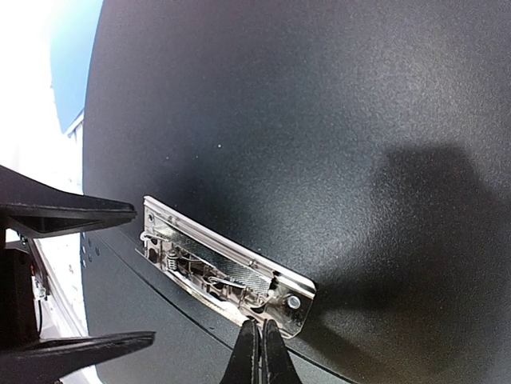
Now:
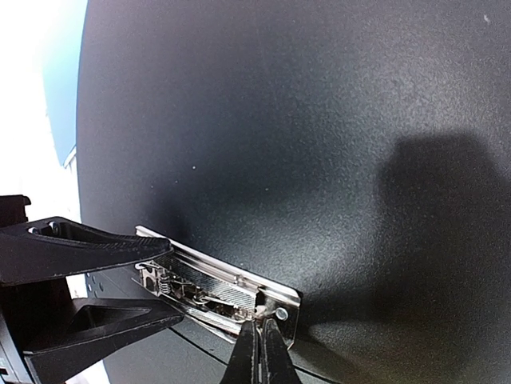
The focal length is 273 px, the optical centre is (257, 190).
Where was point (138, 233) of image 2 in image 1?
[145, 202]
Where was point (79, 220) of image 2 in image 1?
[80, 189]
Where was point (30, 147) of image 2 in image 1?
[31, 118]
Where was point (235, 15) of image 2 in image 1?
out of view
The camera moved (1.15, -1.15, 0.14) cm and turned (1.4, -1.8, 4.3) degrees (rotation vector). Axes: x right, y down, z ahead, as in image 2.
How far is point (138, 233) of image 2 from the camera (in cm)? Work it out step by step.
Match in image 1: (145, 202)
Lens distortion: too large to triangulate
Estimated depth ≈ 14.8 cm
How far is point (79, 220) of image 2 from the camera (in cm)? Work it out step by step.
Match in image 1: (80, 189)
Lens distortion: too large to triangulate
Estimated depth ≈ 21.1 cm
